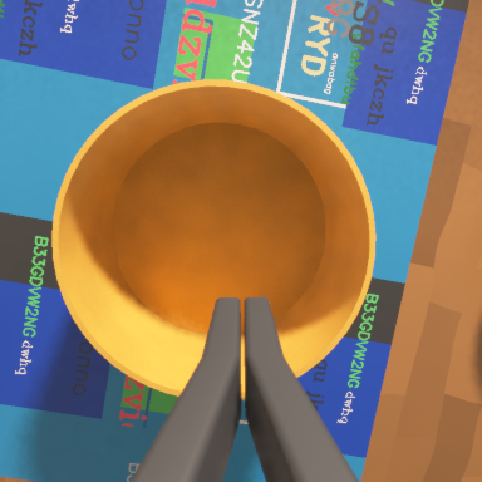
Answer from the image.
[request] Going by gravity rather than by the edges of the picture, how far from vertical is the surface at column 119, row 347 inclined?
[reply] approximately 0°
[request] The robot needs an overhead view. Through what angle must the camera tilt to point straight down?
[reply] approximately 6°
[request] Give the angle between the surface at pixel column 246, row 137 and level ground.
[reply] approximately 0°
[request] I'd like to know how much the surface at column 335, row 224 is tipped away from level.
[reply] approximately 88°
